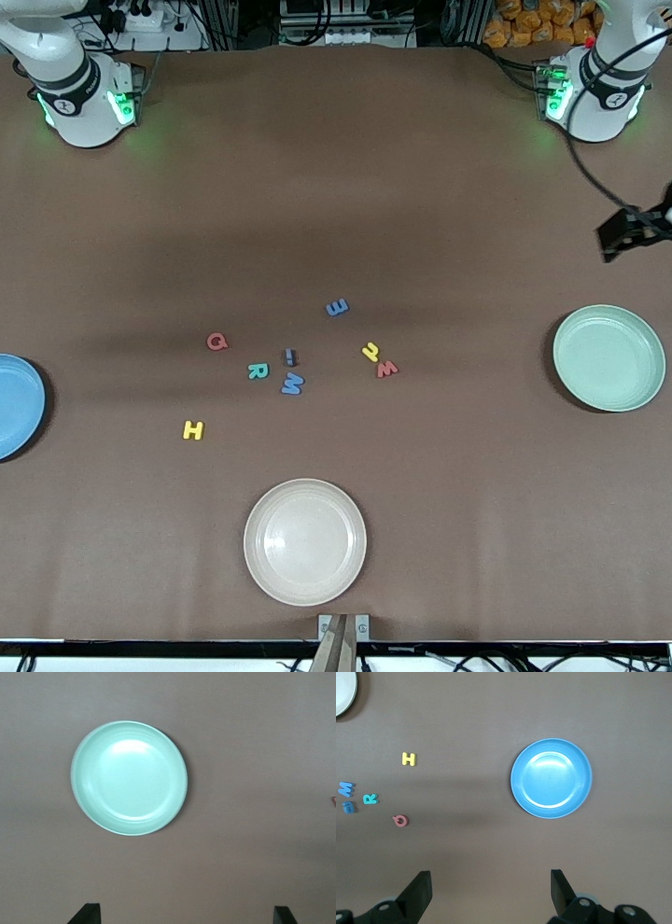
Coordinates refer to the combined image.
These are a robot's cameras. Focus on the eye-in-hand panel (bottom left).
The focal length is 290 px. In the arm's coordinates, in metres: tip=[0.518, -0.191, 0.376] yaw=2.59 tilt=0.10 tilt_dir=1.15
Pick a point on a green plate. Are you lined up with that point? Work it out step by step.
Green plate: at (128, 778)
Going straight down, the gripper lands at: (198, 805)
Gap right in the image ≈ -0.124 m
Gap up in the image ≈ 0.051 m
Image right, in the arm's axes = (cos(yaw), sin(yaw)) = (cos(2.59), sin(2.59)) = (-0.852, 0.524)
Image up, in the arm's axes = (-sin(yaw), cos(yaw)) = (-0.524, -0.852)
Move = gap right · image right + gap up · image up = -0.124 · (-0.852, 0.524) + 0.051 · (-0.524, -0.852) = (0.079, -0.108) m
Goal = tip + move = (0.518, -0.191) + (0.079, -0.108) = (0.597, -0.299) m
Distance to move = √(0.079² + (-0.108)²) = 0.134 m
Lined up (within 0.02 m)? 0.134 ≥ 0.02, so no
